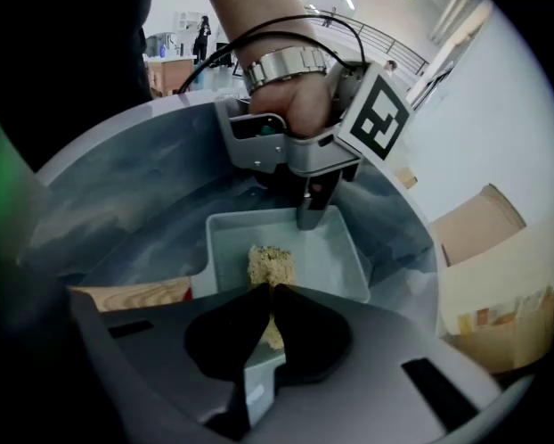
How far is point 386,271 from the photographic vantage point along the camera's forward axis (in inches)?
8.10

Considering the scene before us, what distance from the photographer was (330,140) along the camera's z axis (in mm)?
83

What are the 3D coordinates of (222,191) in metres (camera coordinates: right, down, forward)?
(-0.084, -0.047, 0.194)

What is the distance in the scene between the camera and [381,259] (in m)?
0.229

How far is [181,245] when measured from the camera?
0.142 metres

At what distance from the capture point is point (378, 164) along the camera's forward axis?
0.099 meters

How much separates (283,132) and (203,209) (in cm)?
14.3

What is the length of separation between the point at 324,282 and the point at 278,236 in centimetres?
10.1

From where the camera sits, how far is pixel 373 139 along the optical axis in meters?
0.082

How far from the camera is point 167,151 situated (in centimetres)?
9.9

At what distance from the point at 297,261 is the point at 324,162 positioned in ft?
0.464

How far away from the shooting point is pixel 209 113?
0.105m

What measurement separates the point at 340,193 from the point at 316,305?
0.634ft

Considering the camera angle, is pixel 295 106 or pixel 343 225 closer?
pixel 295 106

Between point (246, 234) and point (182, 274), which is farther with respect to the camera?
point (246, 234)

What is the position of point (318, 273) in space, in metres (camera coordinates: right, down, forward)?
(0.063, 0.079, 0.194)

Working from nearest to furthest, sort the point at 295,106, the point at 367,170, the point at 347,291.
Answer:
the point at 295,106 → the point at 367,170 → the point at 347,291
